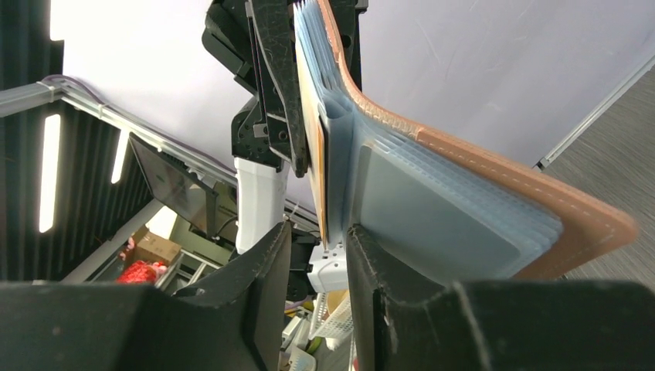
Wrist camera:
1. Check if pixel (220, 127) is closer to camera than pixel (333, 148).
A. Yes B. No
B
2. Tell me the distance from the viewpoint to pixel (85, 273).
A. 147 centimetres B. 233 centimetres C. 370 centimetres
C
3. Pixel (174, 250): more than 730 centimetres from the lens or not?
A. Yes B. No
B
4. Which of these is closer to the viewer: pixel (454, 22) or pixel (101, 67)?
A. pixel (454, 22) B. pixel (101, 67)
A
